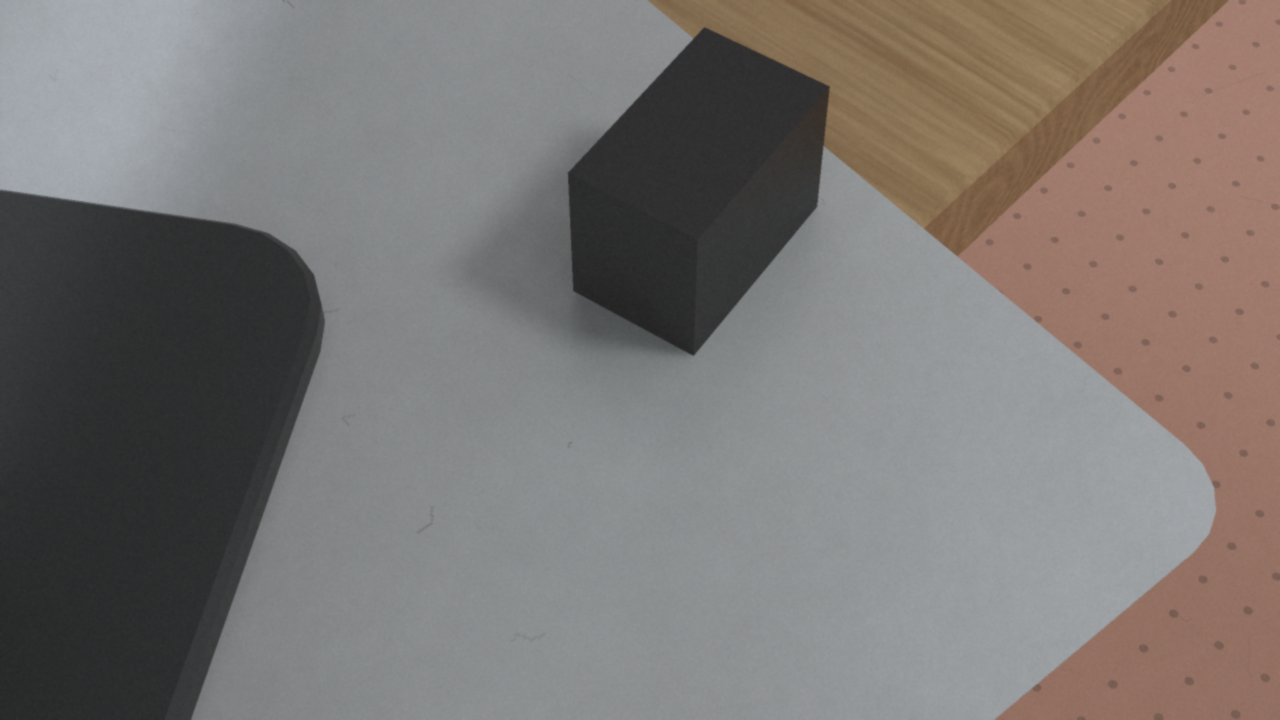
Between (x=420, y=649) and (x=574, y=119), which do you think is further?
(x=574, y=119)

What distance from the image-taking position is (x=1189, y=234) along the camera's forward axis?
4.384 ft

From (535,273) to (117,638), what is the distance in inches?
4.71

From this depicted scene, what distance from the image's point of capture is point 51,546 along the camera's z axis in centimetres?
38.2

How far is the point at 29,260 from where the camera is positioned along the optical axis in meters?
0.423

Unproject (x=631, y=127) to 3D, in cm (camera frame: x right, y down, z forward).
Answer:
(-0.2, -4.7, 40.8)

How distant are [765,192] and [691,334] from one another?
0.108ft

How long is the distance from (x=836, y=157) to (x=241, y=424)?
14.7 cm

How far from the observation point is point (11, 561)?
1.246 ft

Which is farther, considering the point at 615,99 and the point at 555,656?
the point at 615,99

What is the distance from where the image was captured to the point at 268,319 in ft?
1.358

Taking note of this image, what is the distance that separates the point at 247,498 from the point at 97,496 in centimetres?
2.9

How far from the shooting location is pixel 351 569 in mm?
390

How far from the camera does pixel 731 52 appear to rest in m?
0.420

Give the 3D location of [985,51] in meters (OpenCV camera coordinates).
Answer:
(0.081, -0.073, 0.474)

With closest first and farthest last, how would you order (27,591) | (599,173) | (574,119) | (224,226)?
(27,591) → (599,173) → (224,226) → (574,119)

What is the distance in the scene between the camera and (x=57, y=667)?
14.43 inches

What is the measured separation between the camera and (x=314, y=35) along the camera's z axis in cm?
47.7

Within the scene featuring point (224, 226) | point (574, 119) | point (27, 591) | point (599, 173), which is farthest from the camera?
point (574, 119)

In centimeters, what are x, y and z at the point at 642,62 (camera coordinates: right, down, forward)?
(0.1, -7.0, 47.2)

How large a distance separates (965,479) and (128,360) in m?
0.170

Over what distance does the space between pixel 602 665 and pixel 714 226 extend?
88 mm

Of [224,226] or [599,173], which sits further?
[224,226]
